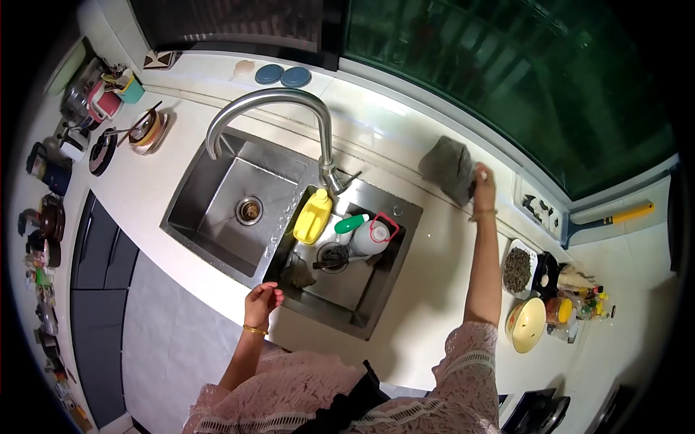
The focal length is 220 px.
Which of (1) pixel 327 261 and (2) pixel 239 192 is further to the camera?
(2) pixel 239 192

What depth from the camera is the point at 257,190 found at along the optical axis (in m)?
0.85

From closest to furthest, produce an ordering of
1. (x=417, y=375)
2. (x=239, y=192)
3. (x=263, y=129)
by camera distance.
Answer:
1. (x=417, y=375)
2. (x=263, y=129)
3. (x=239, y=192)

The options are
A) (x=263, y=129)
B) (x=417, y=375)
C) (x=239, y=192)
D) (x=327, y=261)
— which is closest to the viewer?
(x=417, y=375)

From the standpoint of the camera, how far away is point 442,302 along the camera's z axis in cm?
58.1

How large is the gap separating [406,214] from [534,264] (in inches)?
23.84

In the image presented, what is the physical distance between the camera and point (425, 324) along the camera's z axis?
56.6cm

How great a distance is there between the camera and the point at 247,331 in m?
0.37

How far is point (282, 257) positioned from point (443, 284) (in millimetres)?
553

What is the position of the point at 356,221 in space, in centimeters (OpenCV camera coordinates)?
(2.7, 0.7, 58.5)

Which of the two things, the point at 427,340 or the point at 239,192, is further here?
the point at 239,192

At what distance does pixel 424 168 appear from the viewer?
45.8 cm

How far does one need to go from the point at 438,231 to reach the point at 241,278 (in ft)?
1.92

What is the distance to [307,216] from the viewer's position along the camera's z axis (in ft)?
1.93

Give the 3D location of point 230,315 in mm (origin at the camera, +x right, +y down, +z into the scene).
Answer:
(-328, 274, 530)

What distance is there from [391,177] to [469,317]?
1.485 ft

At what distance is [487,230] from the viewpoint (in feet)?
1.21

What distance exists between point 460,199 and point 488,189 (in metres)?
0.07

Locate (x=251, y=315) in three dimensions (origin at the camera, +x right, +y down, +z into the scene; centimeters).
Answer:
(-18.5, 19.1, 38.2)

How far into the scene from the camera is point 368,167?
64.8cm

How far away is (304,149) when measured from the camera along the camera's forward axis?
645mm

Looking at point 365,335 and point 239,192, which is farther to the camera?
point 239,192

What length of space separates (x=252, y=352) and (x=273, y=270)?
406mm
